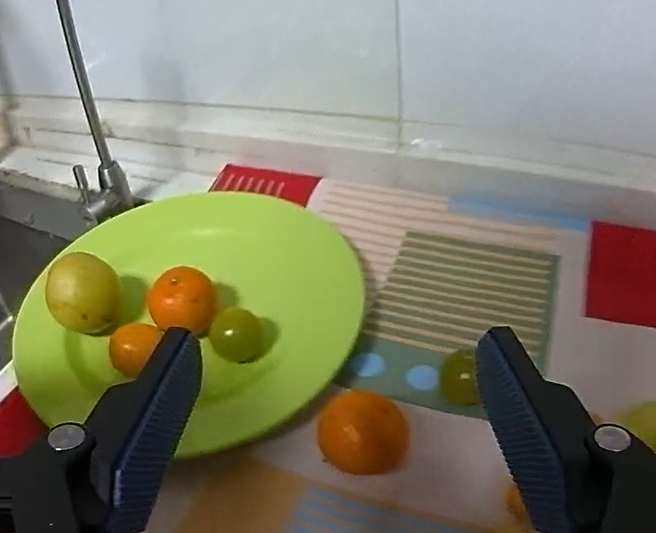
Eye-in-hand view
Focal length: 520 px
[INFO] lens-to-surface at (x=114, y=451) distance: 7.8 centimetres.
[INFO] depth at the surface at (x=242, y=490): 22.2 centimetres.
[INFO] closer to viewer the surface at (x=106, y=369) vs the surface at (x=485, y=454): The surface at (x=485, y=454).
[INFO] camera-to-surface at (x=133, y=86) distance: 44.9 centimetres.
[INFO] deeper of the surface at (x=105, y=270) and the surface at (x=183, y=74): The surface at (x=183, y=74).
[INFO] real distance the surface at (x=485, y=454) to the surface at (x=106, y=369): 20.7 centimetres.
